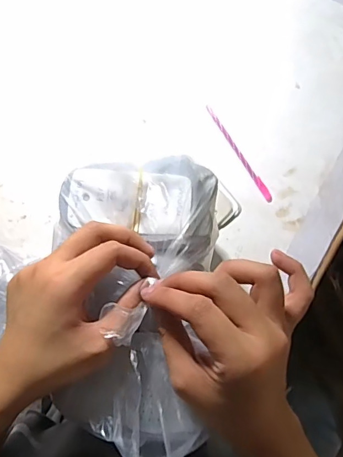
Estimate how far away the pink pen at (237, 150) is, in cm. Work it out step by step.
Edge pixels: (208, 106), (271, 202)
True span across the line of sight: about 18.1 cm
Apparent span = sqrt((271 - 208)^2 + (202 - 106)^2) = 115 px
Focal length: about 430 px
Distance = focal length * true span / apparent span = 430 * 18.1 / 115 = 67.7 cm
